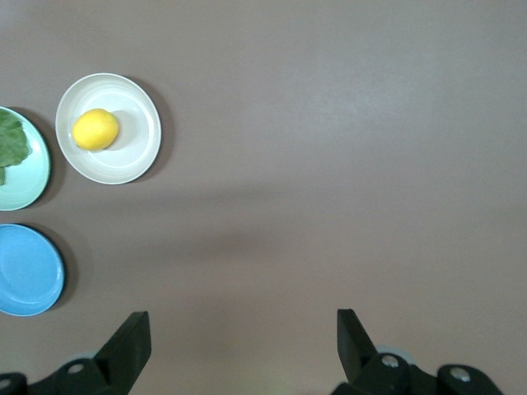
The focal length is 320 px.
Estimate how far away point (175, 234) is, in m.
0.62
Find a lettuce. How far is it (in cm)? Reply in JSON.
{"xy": [11, 144], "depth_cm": 60.0}
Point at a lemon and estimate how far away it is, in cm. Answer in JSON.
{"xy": [96, 128], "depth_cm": 53.8}
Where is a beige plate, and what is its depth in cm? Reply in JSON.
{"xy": [134, 161], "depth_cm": 59.5}
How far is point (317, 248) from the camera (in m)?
0.61
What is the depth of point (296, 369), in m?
0.66
